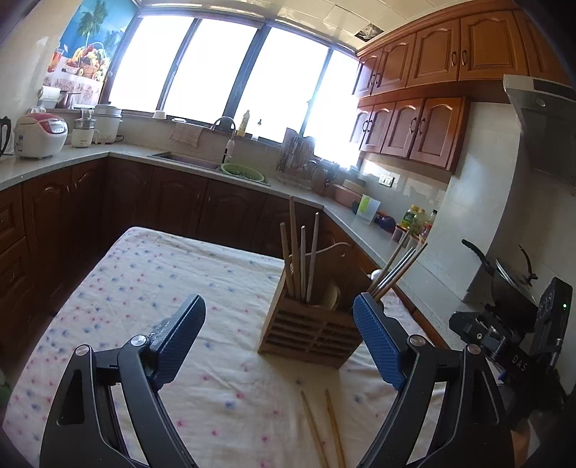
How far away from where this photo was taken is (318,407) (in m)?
0.234

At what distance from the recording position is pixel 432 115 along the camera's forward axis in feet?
2.820

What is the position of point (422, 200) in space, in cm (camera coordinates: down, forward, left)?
(-23.2, 120.1, -93.3)

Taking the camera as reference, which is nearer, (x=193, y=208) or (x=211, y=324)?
(x=211, y=324)

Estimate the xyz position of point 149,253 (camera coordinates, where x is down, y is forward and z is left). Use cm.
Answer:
(3.8, 42.7, 27.9)

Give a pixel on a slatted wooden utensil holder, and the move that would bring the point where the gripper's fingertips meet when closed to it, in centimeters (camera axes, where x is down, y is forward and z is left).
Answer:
(309,331), offset (9.6, 15.3, -4.5)

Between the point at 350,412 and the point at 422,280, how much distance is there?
2.080ft

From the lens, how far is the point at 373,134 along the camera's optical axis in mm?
1425

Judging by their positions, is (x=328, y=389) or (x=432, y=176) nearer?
(x=328, y=389)

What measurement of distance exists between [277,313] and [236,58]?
2131 millimetres

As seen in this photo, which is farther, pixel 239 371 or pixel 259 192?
pixel 259 192

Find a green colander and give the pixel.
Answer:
[241,170]

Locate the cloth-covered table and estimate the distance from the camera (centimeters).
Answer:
(152, 285), 35.0 centimeters

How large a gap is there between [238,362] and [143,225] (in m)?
1.286

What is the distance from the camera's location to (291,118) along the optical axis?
180.2 centimetres

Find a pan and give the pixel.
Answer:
[504,274]

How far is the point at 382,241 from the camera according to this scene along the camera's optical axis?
3.309ft

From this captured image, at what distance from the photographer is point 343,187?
172.4 centimetres

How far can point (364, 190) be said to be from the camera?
5.710 ft

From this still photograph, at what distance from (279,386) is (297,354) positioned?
61mm

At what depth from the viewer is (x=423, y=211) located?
1132 millimetres
